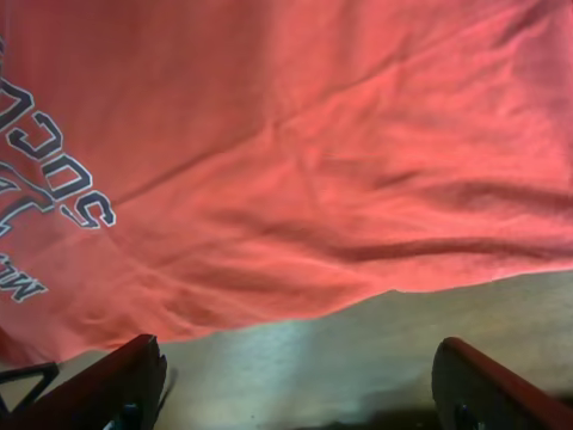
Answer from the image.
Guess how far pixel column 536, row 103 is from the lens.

17.3 cm

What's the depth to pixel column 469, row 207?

20.6 cm

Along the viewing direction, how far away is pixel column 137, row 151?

27.3 cm

